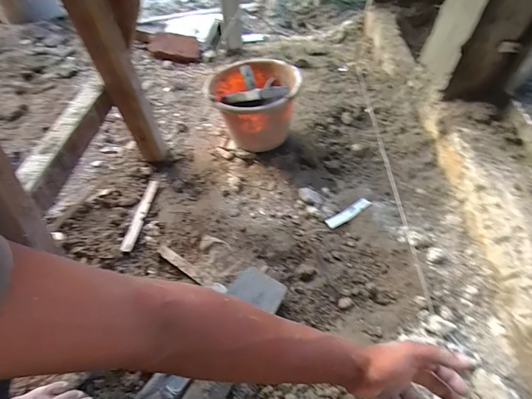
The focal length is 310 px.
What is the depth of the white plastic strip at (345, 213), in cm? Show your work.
Endpoints: (327, 226), (369, 201)
True size ≈ 11.2 cm
Size in the image = √((369 - 327)² + (226 - 201)²) = 49 px
Distance = focal length · true size / size in the image = 310 · 11.2 / 49 = 70.9 cm
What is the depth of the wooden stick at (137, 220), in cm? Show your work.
Endpoints: (155, 180), (124, 252)
True size ≈ 18.3 cm
Size in the image = √((155 - 124)² + (252 - 180)²) = 78 px
Distance = focal length · true size / size in the image = 310 · 18.3 / 78 = 72.7 cm
